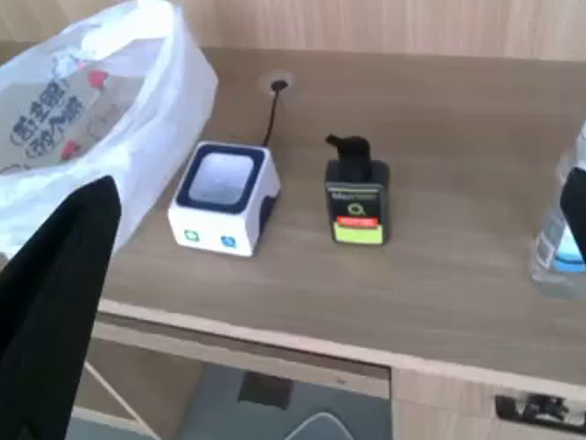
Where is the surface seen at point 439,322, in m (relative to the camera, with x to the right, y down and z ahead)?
(0.142, 0.099, 0.555)

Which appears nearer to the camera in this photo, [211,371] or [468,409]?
[468,409]

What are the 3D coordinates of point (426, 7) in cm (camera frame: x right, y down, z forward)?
(18.2, -28.8, 77.0)

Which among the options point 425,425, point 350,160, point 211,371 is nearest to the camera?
point 350,160

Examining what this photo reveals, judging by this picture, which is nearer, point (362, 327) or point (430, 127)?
point (362, 327)

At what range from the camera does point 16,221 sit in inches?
22.26

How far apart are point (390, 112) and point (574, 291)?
32.9 centimetres

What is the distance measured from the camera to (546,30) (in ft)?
2.477

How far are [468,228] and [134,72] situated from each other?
464 millimetres

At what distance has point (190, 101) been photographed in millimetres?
652

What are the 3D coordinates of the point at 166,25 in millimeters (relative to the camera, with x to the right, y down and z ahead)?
(-147, -228, 665)

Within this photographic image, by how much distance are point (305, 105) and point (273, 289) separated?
29.3 cm

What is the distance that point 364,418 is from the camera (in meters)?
1.158

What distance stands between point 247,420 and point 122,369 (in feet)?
1.057

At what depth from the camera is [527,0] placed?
0.732 metres

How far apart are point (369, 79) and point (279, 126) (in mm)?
148

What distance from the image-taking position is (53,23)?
95.6 centimetres

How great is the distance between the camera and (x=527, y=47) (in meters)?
0.781

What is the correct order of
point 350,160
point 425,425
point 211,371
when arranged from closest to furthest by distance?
point 350,160 → point 425,425 → point 211,371

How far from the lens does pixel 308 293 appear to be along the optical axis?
0.598 metres

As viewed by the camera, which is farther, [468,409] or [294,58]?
[294,58]

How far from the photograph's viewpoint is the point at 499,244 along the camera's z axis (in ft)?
1.968

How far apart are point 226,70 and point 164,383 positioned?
0.657 metres
